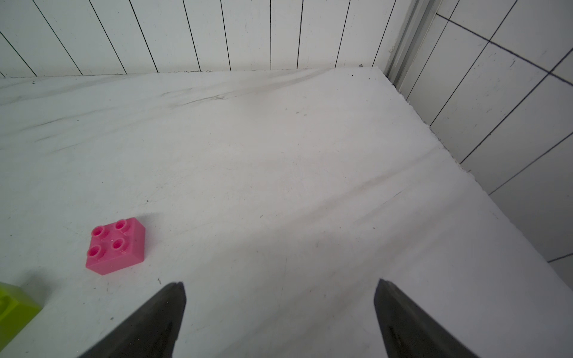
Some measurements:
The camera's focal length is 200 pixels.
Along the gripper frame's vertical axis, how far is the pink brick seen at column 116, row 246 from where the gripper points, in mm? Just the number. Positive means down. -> 28
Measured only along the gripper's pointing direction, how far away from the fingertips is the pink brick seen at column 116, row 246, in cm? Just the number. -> 5.6
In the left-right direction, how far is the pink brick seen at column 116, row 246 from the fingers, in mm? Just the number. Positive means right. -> -130
